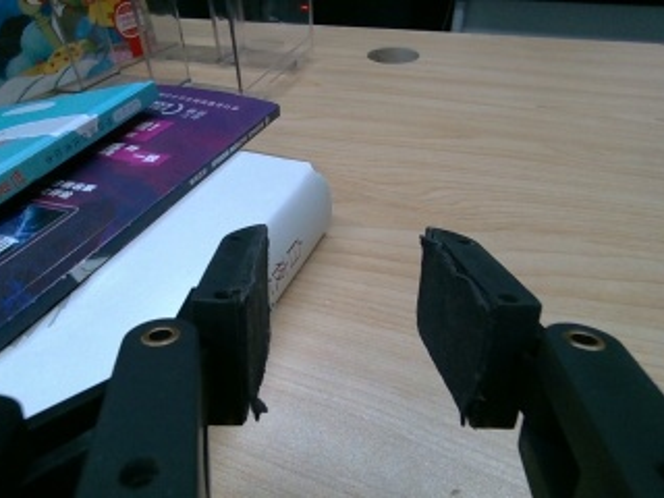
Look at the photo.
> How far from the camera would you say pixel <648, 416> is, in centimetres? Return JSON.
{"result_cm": 5.6}
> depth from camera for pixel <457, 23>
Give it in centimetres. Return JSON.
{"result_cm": 167.1}
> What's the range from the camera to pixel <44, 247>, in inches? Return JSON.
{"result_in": 6.1}
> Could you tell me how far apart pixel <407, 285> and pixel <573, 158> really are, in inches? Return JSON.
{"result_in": 6.2}
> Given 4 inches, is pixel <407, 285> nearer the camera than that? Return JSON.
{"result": false}
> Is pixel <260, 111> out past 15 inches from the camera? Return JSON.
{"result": false}
